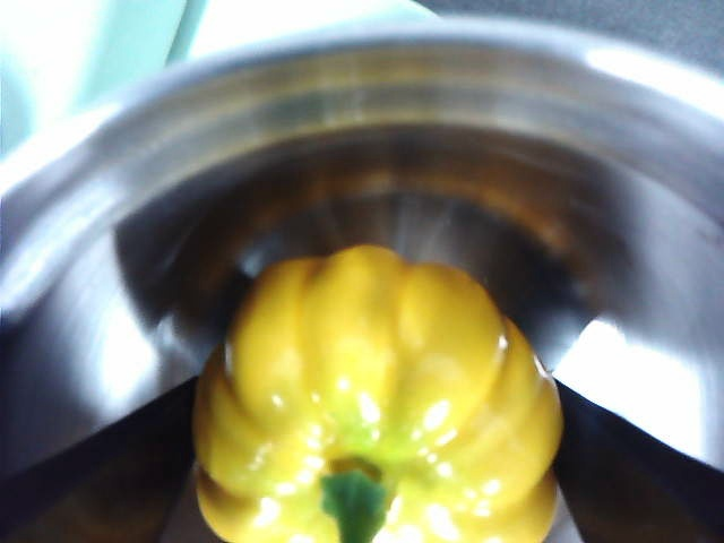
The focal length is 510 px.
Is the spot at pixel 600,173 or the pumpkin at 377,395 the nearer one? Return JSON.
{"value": "pumpkin at 377,395"}

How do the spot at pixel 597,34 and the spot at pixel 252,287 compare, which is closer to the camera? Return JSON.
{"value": "spot at pixel 252,287"}

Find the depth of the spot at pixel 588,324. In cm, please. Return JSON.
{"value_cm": 16.5}

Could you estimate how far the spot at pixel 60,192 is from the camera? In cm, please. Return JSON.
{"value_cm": 14.0}

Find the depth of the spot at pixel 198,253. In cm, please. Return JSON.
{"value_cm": 15.8}

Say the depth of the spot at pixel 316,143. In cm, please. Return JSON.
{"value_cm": 16.0}

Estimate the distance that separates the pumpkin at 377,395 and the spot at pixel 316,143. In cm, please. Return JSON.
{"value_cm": 10.2}

